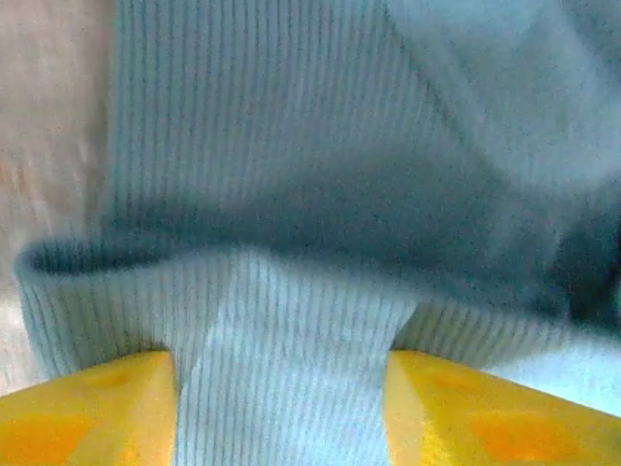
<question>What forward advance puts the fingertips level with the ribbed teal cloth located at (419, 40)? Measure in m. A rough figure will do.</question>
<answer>0.02 metres</answer>
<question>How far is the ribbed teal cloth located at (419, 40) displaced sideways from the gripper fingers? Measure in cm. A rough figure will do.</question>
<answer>2 centimetres to the right</answer>
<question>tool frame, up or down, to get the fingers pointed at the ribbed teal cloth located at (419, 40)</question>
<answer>up</answer>
